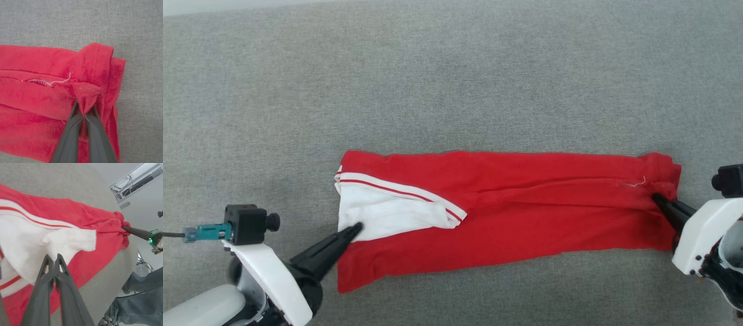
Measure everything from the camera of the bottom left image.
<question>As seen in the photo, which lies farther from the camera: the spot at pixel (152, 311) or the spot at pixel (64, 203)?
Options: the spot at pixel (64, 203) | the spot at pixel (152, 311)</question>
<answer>the spot at pixel (152, 311)</answer>
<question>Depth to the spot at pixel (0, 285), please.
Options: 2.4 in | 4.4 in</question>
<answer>4.4 in</answer>
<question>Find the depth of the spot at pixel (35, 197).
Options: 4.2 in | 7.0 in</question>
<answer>7.0 in</answer>
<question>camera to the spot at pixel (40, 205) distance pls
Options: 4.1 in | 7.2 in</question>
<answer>7.2 in</answer>
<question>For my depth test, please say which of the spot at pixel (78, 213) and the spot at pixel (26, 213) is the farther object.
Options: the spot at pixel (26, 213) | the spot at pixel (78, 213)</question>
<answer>the spot at pixel (78, 213)</answer>
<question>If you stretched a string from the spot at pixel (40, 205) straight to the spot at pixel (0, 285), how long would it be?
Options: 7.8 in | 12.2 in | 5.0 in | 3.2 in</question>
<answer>5.0 in</answer>
